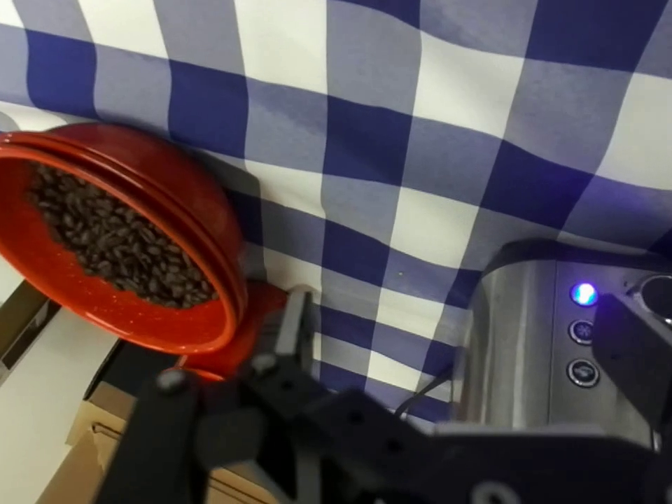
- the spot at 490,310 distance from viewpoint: 24 cm.
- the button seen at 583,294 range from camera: 22 cm.
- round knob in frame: Yes.
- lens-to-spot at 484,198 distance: 24 cm.
